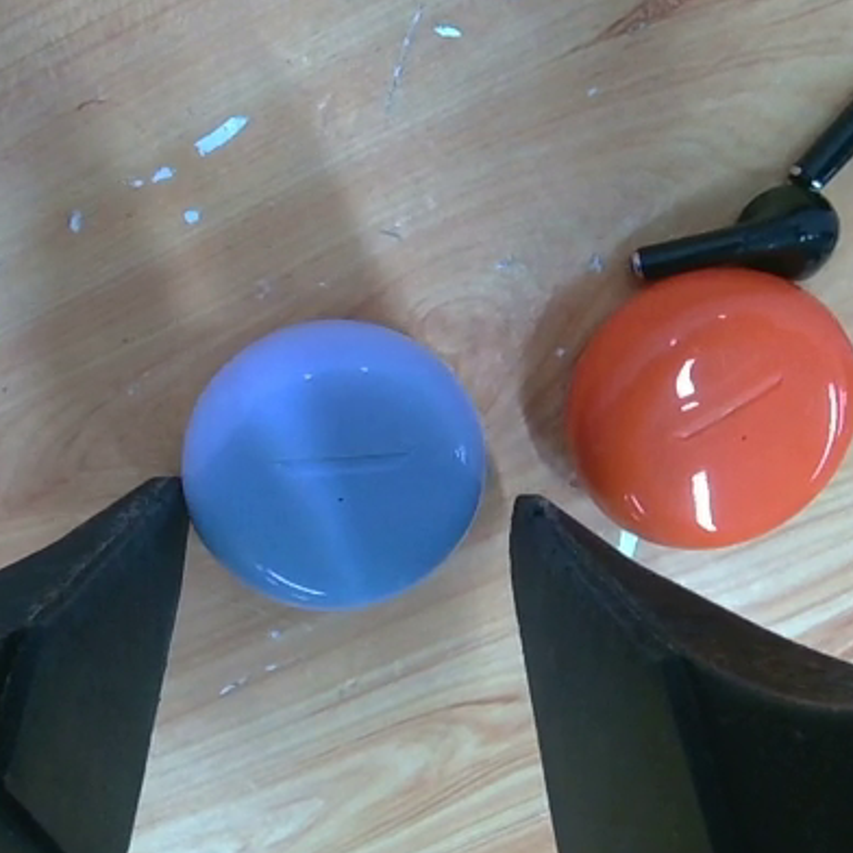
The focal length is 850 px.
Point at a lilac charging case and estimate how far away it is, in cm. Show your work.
Position in the image: (336, 449)
Edge pixels: (229, 568), (438, 359)
Apparent size = sqrt((438 - 229)**2 + (568 - 359)**2) = 296 px
Actual size ~ 4.8 cm
Distance from the camera = focal length * actual size / apparent size = 850 * 4.8 / 296 = 13.8 cm
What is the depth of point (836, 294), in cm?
15.3
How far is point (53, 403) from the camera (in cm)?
14.3
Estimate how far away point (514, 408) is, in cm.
15.3
